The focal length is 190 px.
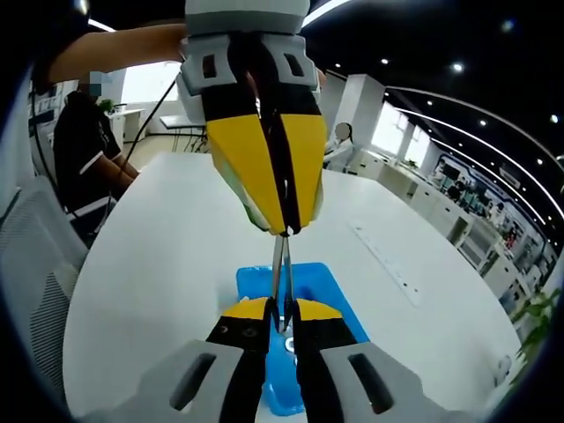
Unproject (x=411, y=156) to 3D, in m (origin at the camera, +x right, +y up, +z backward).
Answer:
(4.224, 1.957, -4.850)

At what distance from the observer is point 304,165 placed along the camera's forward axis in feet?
0.23

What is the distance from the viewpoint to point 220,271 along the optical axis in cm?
25.3

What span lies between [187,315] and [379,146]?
5.54 m

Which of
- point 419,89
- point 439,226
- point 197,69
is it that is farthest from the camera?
point 419,89

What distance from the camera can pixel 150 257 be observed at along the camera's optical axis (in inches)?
8.89

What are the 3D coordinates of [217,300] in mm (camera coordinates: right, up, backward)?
(-85, -108, -213)

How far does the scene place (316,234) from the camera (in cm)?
39.7

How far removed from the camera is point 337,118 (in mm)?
3920

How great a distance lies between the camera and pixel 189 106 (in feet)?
0.21

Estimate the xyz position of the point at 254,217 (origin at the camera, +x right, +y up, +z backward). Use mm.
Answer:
(-11, 0, -69)

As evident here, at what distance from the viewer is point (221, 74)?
0.217ft

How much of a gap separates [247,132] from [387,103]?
5.73m

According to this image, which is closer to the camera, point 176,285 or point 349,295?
point 176,285

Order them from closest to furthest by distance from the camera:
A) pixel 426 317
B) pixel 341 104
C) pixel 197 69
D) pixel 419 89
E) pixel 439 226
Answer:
pixel 197 69, pixel 426 317, pixel 439 226, pixel 419 89, pixel 341 104

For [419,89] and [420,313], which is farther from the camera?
[419,89]

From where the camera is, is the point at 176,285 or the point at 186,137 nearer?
the point at 176,285

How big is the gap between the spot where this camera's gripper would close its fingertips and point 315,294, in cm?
13.8

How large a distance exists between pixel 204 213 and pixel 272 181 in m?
0.33

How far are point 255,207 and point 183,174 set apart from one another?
51.4cm

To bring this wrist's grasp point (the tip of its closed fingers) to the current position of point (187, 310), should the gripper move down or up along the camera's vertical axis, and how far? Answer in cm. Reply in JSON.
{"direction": "down", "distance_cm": 5.4}

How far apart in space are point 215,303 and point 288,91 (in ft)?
0.77

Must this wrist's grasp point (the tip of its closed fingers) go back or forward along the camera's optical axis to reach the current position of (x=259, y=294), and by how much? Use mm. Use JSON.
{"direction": "forward", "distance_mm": 106}

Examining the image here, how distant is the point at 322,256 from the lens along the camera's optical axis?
0.34m

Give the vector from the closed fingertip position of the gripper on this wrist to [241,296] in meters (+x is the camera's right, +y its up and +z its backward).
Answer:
(-0.055, -0.035, -0.079)

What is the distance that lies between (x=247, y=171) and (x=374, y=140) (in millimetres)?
5346

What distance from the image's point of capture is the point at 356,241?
41.7cm
